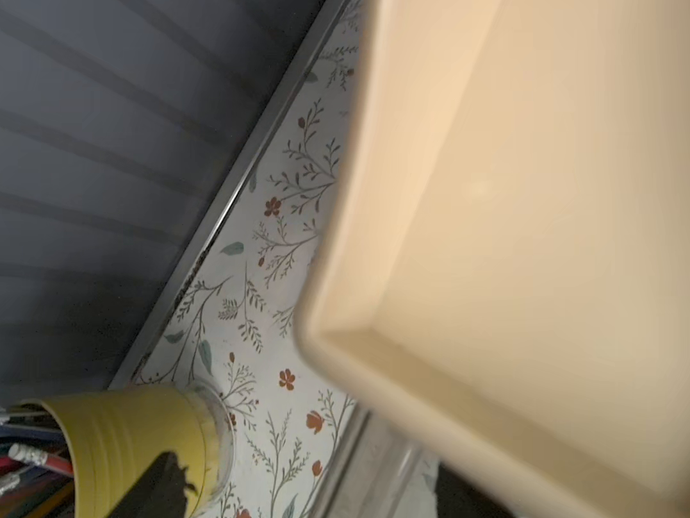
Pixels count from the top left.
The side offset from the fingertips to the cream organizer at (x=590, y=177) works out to 5.2cm right.
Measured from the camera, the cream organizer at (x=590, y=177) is 7.9cm away.
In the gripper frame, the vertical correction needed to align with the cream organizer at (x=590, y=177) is 6.0cm up.
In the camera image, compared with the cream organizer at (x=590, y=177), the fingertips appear lower.
